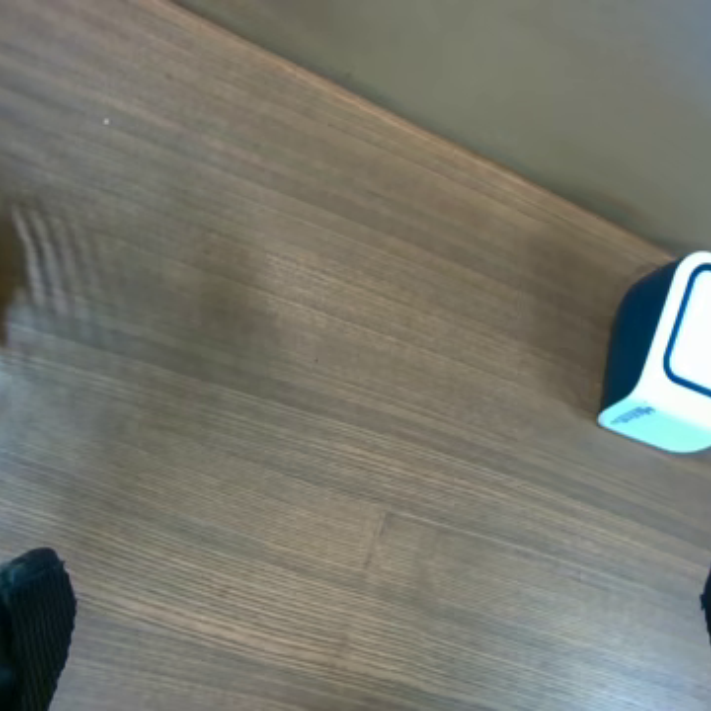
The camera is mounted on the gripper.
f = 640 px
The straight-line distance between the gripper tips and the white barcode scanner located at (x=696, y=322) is 391 mm.
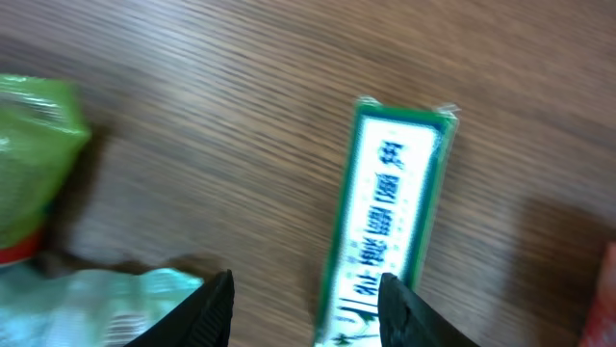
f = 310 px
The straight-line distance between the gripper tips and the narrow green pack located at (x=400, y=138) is 57 mm.
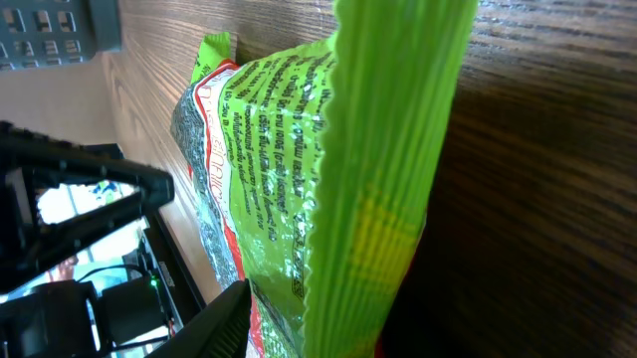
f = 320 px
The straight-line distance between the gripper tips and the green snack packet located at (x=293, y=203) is 41 mm.
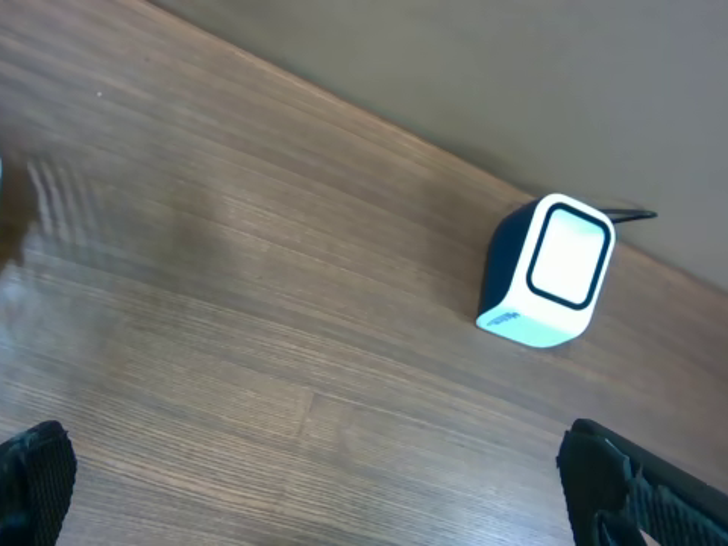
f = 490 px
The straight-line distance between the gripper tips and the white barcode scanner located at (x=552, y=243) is 393 mm.
